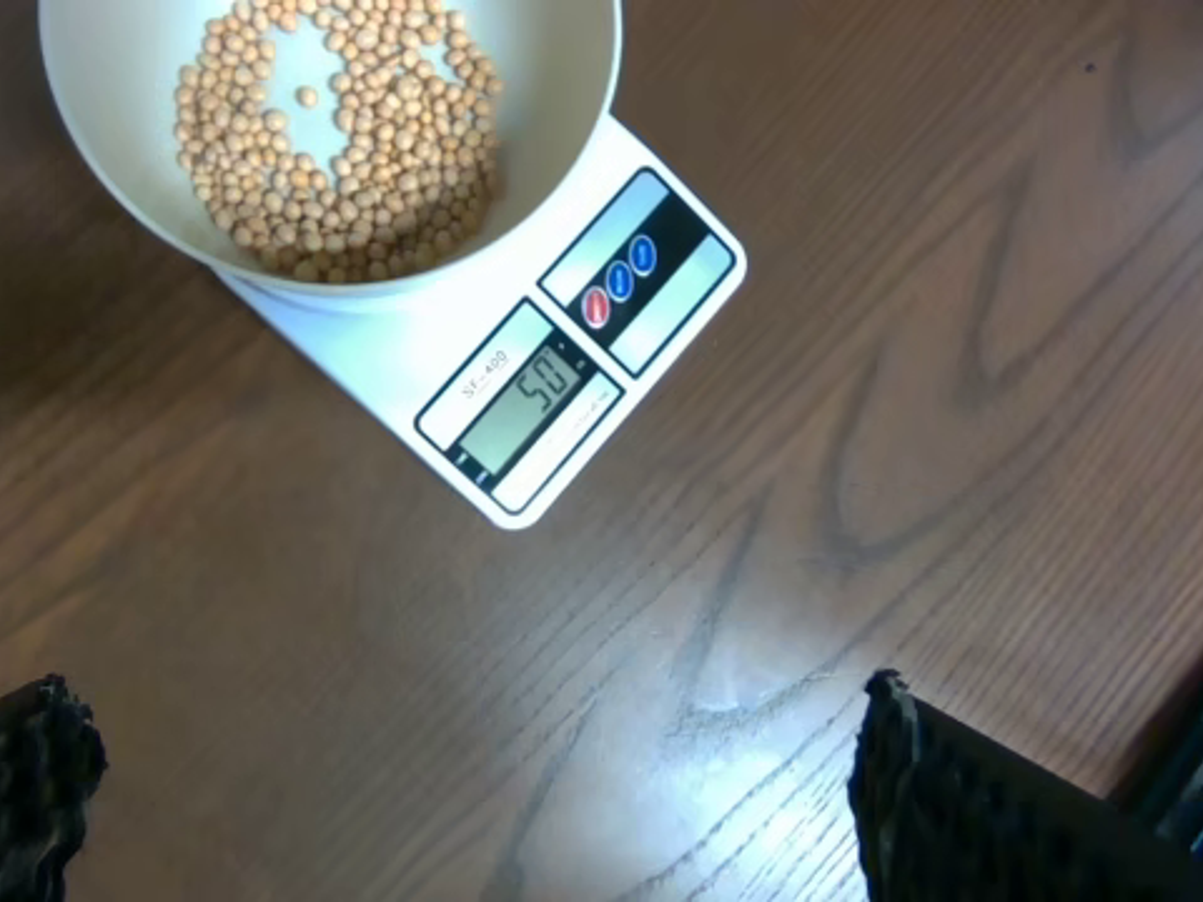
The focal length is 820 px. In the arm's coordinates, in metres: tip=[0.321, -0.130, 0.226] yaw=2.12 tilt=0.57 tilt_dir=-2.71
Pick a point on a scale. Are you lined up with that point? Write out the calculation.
Scale: pixel (507, 367)
Where the gripper would land: (432, 600)
Error right in the image ≈ 0.027 m
Error up in the image ≈ 0.090 m
Image right, in the arm's axes = (cos(yaw), sin(yaw)) = (cos(2.12), sin(2.12)) = (-0.522, 0.853)
Image up, in the arm's axes = (-sin(yaw), cos(yaw)) = (-0.853, -0.522)
Move = error right × image right + error up × image up = 0.027 × (-0.522, 0.853) + 0.090 × (-0.853, -0.522) = (-0.091, -0.024) m
Goal = tip + move = (0.321, -0.130) + (-0.091, -0.024) = (0.230, -0.154) m
Distance to move = √((-0.091)² + (-0.024)²) = 0.094 m
Lined up (within 0.02 m)? 0.094 ≥ 0.02, so no
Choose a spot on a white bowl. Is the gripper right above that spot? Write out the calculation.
White bowl: pixel (116, 41)
Where the gripper would land: (432, 600)
Error right in the image ≈ -0.103 m
Error up in the image ≈ 0.176 m
Image right, in the arm's axes = (cos(yaw), sin(yaw)) = (cos(2.12), sin(2.12)) = (-0.522, 0.853)
Image up, in the arm's axes = (-sin(yaw), cos(yaw)) = (-0.853, -0.522)
Move = error right × image right + error up × image up = -0.103 × (-0.522, 0.853) + 0.176 × (-0.853, -0.522) = (-0.096, -0.180) m
Goal = tip + move = (0.321, -0.130) + (-0.096, -0.180) = (0.225, -0.310) m
Distance to move = √((-0.096)² + (-0.180)²) = 0.204 m
Lined up (within 0.02 m)? 0.204 ≥ 0.02, so no
